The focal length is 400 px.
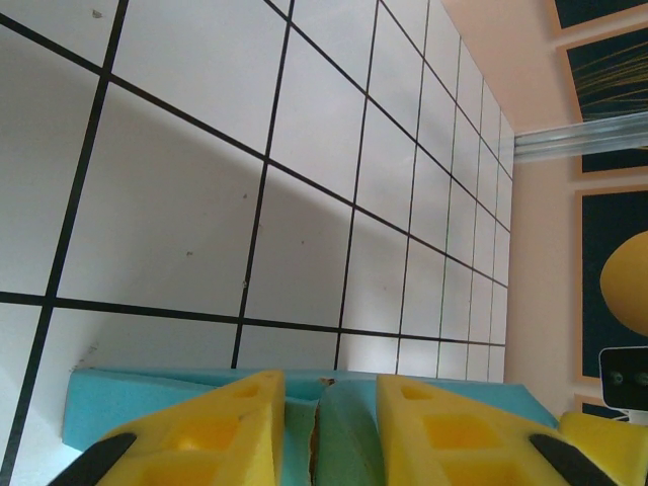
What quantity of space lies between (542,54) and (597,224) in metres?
0.32

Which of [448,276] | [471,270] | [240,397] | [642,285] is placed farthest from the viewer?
[642,285]

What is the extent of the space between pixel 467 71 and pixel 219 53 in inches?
17.27

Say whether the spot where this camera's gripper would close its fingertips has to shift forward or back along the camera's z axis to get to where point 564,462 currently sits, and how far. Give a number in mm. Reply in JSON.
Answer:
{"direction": "back", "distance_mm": 37}

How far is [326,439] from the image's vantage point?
0.09 m

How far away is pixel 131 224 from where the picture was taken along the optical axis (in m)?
0.18

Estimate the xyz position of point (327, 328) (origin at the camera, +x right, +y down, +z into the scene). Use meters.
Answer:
(0.004, 0.062, 0.298)

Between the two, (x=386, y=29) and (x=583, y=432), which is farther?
(x=386, y=29)

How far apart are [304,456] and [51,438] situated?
0.404ft

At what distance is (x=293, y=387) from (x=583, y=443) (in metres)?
0.18

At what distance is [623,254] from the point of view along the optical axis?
2.140ft

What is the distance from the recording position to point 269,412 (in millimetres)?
72

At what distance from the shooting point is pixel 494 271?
64.2cm

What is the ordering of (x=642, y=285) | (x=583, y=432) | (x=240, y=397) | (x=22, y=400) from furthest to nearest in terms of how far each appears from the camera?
1. (x=642, y=285)
2. (x=583, y=432)
3. (x=22, y=400)
4. (x=240, y=397)

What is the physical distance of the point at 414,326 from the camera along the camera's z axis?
1.348ft

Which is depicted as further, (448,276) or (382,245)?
(448,276)

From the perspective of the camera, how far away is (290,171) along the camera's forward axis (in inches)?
10.55

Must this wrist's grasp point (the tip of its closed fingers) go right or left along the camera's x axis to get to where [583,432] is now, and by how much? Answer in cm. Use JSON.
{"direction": "right", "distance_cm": 13.5}

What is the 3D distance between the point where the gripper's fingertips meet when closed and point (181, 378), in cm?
8.3

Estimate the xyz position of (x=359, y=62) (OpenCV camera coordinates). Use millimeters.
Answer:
(32, -155, 338)

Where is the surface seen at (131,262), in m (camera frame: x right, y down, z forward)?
(-0.088, 0.008, 0.183)

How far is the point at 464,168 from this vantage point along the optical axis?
0.54 meters

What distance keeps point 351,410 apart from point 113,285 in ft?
0.43

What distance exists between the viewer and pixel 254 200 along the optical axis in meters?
0.24

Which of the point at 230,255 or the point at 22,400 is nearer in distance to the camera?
the point at 22,400

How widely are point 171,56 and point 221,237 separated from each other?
0.10 m

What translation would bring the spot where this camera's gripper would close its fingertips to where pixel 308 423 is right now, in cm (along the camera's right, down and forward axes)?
(-0.5, 0.9, 0.2)
